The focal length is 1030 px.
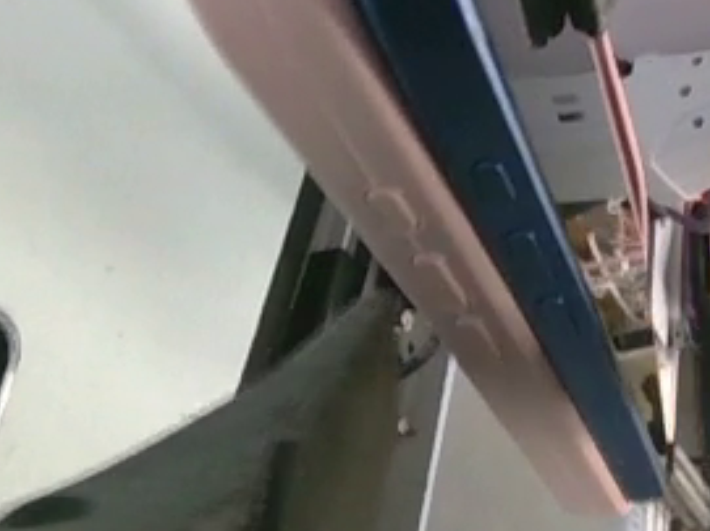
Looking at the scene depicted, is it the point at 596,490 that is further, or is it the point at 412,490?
the point at 412,490

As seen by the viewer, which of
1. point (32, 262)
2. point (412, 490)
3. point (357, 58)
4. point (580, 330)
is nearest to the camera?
point (357, 58)

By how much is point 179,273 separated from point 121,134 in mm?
60

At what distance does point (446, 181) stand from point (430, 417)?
510 millimetres

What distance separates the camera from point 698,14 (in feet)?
2.644

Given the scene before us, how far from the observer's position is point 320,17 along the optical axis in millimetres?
76

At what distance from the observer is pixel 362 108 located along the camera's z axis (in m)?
0.083

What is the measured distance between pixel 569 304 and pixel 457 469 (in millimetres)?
517

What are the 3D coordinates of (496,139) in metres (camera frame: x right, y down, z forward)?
(0.012, -0.011, 0.088)

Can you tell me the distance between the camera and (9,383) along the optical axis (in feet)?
1.160

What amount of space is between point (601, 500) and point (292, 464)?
97 mm

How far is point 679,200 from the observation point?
487 mm

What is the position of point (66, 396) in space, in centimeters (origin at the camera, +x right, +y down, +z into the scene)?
(-9.7, 4.4, 38.3)

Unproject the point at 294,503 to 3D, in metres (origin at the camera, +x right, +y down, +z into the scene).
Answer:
(-0.005, 0.020, 0.090)

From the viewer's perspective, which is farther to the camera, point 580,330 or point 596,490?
point 596,490

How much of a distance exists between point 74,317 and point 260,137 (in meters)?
0.137

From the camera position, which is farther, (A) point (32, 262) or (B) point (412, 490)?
(B) point (412, 490)

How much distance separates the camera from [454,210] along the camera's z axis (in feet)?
0.314

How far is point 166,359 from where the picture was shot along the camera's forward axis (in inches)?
16.75

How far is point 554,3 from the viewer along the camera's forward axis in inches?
5.09

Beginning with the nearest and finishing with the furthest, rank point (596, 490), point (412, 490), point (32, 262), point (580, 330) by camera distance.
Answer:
point (580, 330) → point (596, 490) → point (32, 262) → point (412, 490)

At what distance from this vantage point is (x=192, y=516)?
0.074 m

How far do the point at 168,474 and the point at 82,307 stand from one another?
31.4 centimetres
